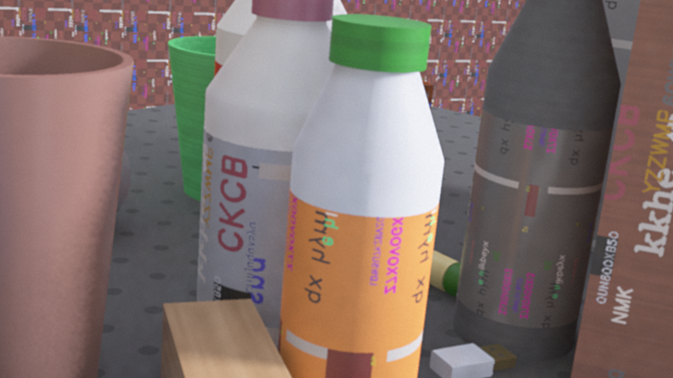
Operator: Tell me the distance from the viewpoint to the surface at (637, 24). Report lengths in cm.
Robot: 29 cm
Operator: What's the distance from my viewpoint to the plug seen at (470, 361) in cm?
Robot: 34 cm
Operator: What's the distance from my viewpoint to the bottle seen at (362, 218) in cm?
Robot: 26 cm
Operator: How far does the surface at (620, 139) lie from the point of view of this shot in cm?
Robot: 30 cm
